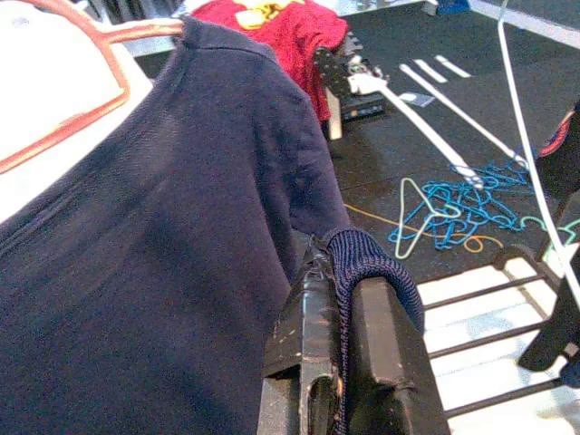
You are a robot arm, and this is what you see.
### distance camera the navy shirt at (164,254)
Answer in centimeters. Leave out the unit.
24.1

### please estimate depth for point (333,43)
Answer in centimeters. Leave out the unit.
111.2

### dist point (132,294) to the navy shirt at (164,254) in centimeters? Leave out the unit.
3.1

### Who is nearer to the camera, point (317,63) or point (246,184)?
point (246,184)

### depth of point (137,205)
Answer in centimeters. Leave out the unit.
21.8

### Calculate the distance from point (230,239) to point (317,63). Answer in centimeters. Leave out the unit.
90.5

